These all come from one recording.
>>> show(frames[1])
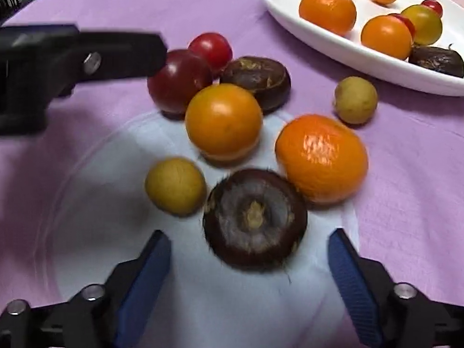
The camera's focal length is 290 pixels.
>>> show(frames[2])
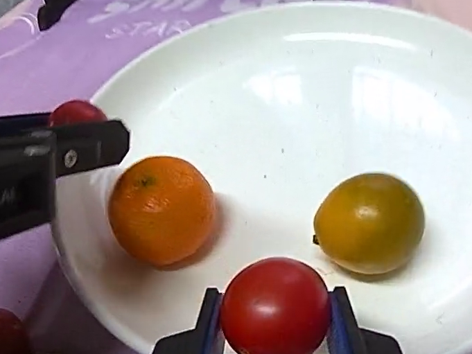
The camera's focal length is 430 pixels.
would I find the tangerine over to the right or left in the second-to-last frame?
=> right
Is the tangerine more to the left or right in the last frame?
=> left
